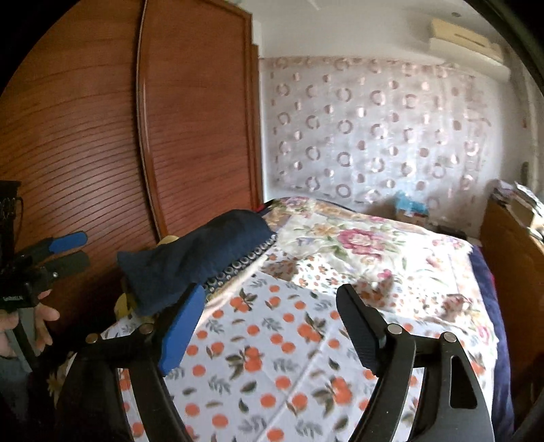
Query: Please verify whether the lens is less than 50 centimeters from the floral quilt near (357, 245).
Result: no
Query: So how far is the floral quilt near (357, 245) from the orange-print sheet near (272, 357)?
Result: 88.1 centimeters
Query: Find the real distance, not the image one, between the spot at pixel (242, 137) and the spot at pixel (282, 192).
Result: 121.3 centimeters
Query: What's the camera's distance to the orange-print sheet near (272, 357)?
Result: 27.8 centimeters
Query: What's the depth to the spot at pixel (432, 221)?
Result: 155.6 centimeters
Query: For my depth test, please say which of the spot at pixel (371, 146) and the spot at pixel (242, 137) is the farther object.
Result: the spot at pixel (371, 146)
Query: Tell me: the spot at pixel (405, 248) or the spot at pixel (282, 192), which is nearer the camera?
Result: the spot at pixel (405, 248)
